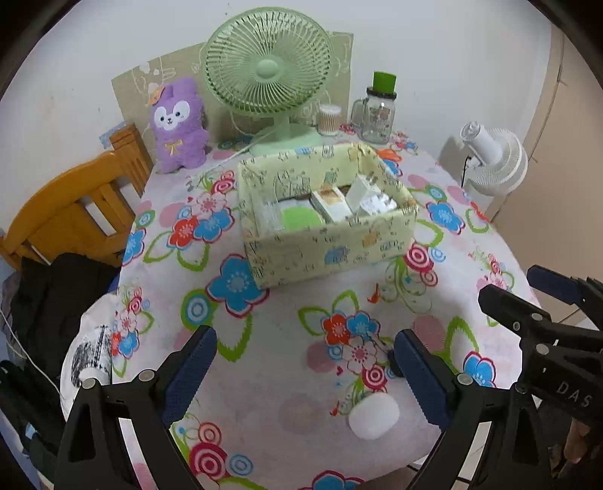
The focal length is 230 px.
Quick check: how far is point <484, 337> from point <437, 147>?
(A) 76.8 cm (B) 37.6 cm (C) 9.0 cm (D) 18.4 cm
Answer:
(A) 76.8 cm
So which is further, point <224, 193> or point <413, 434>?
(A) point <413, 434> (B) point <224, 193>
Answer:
(B) point <224, 193>
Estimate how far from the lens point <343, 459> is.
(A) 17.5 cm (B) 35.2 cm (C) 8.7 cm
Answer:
(A) 17.5 cm
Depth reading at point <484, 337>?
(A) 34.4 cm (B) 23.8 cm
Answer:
(B) 23.8 cm
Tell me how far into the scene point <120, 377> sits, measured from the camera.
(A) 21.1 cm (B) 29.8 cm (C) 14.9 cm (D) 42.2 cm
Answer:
(A) 21.1 cm
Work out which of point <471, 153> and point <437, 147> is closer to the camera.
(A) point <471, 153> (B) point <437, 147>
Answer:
(A) point <471, 153>
